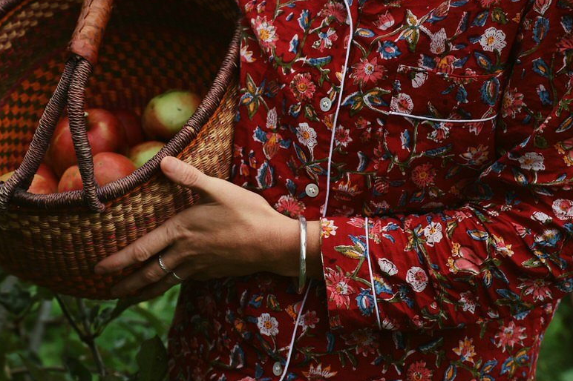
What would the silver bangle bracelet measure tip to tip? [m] Around 0.06m.
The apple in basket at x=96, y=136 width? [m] Around 0.08m.
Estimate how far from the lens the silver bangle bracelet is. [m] Around 1.18m.
